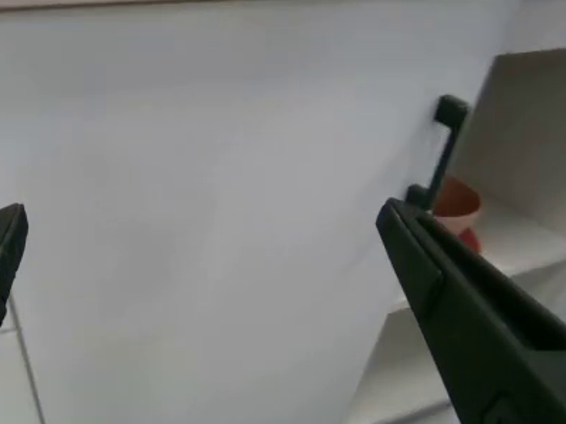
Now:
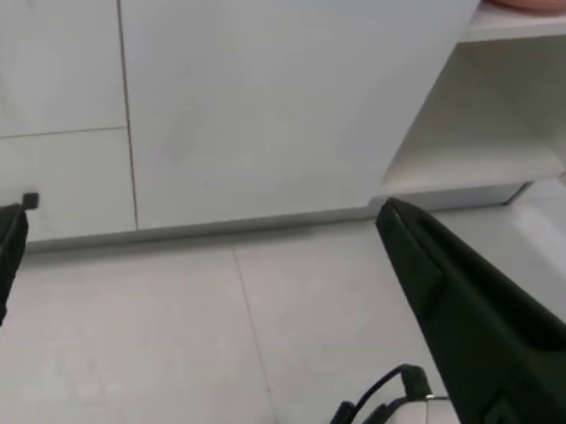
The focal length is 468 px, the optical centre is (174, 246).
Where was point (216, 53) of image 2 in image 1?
[155, 393]
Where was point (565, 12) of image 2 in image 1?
hidden
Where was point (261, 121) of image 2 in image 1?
out of view
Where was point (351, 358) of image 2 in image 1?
out of view
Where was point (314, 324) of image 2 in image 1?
out of view
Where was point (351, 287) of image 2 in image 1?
out of view
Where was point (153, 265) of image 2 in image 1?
out of view
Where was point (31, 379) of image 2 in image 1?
out of view
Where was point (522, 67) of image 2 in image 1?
hidden
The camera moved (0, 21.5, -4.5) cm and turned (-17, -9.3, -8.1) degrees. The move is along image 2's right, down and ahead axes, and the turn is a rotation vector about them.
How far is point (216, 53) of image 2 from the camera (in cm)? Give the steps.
Match in image 1: (155, 393)
Lens distortion: small
Corrected for the turn = (155, 393) rotated by (17, 9.3, 8.1) degrees = (221, 251)
Parallax in y = 251 - 53 = 198 px
Pixels from centre = 251 - 246 = 5 px
Depth = (focal length * move down - pixels from centre * move ahead) / parallax = (468 * 21.5 - 5 * (-4.5)) / 198 = (10062 - (-22.5)) / 198 = 10084.5 / 198 = 50.9 cm
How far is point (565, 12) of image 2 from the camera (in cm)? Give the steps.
Match in image 1: hidden, so can't triangulate
Depth by eye ≈ 58.2 cm
